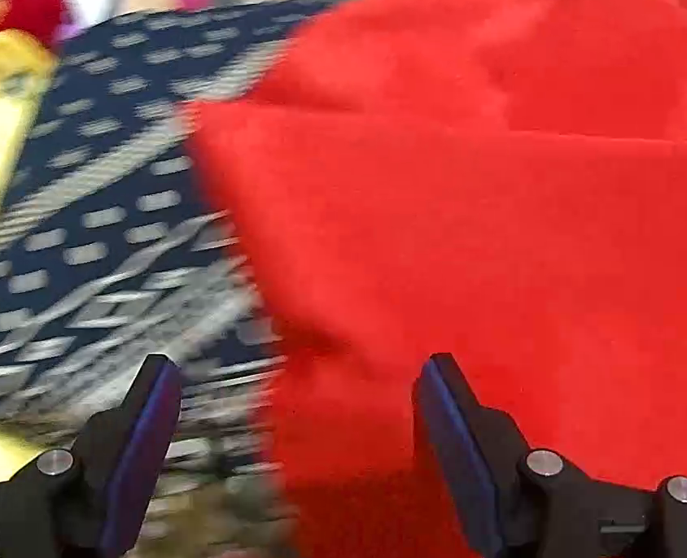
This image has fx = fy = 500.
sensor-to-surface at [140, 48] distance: 23.7 centimeters
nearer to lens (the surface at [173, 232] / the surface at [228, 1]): The surface at [173, 232]
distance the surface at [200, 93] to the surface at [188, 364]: 13.5 centimeters
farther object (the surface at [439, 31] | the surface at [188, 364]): The surface at [439, 31]
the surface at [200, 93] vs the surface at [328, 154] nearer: The surface at [328, 154]
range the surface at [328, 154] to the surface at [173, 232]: 7.2 centimeters
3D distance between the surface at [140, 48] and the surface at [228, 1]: 12.2 centimeters
